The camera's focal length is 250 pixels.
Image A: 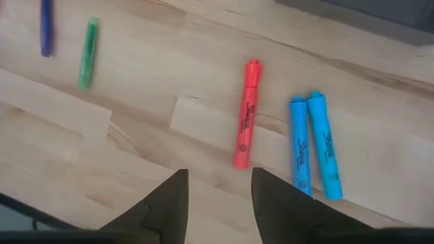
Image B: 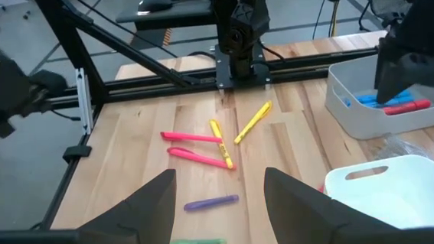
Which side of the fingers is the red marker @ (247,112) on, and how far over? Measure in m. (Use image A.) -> Right: 0.042 m
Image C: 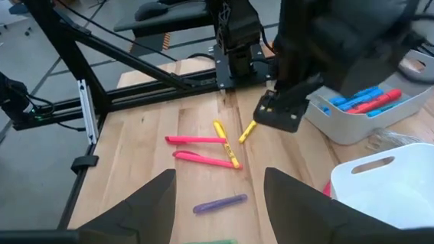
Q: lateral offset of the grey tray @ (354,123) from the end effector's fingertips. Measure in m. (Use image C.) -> Right: 0.241 m
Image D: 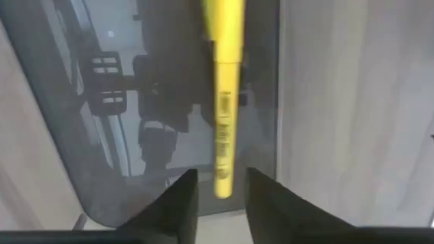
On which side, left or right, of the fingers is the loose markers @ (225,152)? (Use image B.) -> Right
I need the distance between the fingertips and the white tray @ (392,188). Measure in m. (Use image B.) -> 0.365 m
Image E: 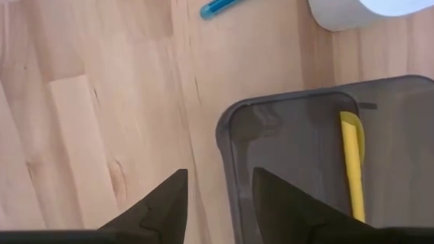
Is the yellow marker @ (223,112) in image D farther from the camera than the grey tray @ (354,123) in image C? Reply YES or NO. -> NO
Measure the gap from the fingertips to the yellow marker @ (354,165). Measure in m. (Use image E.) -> 0.175 m
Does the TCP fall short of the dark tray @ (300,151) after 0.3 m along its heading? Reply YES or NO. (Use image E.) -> NO
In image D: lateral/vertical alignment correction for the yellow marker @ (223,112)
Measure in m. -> Right: 0.000 m, up: 0.028 m
